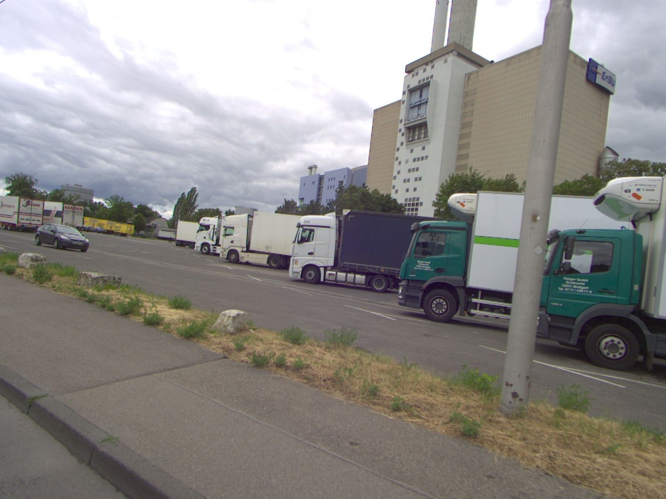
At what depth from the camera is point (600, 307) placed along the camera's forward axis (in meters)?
8.12

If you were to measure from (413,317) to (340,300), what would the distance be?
3.84 meters

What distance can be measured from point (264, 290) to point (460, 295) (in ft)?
23.3

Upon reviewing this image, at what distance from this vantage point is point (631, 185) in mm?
8304

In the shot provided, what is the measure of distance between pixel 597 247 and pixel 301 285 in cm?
1361

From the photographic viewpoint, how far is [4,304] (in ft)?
20.7

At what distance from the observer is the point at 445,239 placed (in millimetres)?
14915

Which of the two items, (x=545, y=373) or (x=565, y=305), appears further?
(x=565, y=305)

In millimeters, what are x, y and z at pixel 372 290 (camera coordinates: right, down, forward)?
(2111, 2138, 22205)

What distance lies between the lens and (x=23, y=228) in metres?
47.5

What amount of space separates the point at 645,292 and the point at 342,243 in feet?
48.0

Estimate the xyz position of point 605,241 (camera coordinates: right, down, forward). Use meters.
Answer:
(5.35, -0.14, 8.26)

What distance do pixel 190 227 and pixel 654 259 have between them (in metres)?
62.2

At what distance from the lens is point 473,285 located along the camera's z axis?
40.6ft

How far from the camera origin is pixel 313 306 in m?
12.2

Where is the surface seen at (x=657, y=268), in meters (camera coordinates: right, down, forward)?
(6.07, 0.34, 7.89)

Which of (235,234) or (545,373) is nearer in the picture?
(545,373)

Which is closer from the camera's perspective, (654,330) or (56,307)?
(56,307)

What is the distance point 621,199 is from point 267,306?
8.21 metres

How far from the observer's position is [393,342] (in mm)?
7859

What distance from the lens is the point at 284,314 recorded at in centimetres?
974

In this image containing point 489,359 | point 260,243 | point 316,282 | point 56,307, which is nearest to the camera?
point 56,307

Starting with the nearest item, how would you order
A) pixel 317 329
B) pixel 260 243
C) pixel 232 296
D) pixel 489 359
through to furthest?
pixel 489 359 → pixel 317 329 → pixel 232 296 → pixel 260 243
